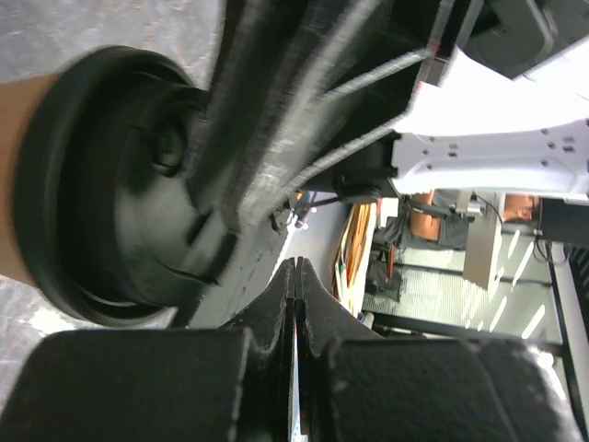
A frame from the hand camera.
Behind the spot at column 300, row 87, at a greater camera distance, sits the spot at column 50, row 331, by 10.7 centimeters.
The distance from the camera to the spot at column 382, row 299 is 417.8 centimeters.
The vector from the spot at column 382, row 299 to the spot at column 344, row 323 has a length of 429.2 centimeters.
The estimated depth of the spot at column 514, row 88 from the camera is 62.6 centimeters.
